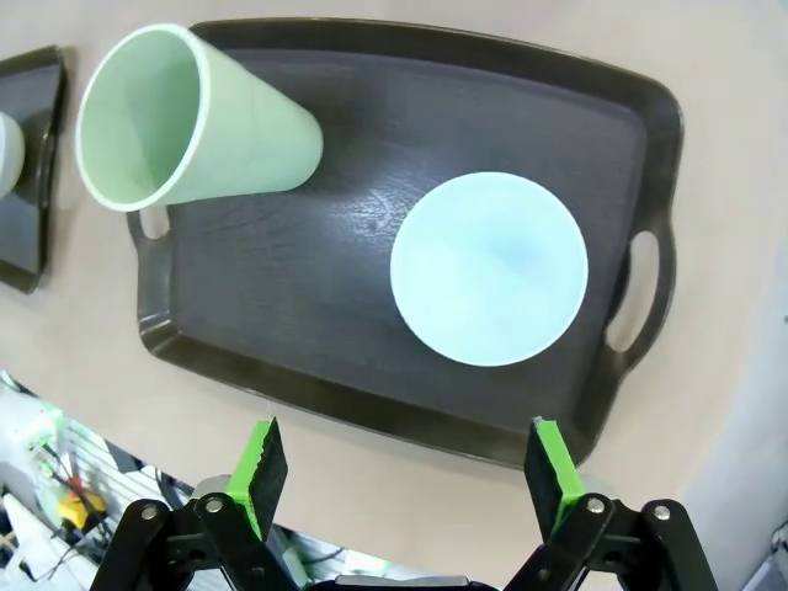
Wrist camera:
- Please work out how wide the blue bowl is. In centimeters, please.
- Roughly 11 cm.
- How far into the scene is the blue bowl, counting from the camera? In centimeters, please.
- Estimated at 25 cm.
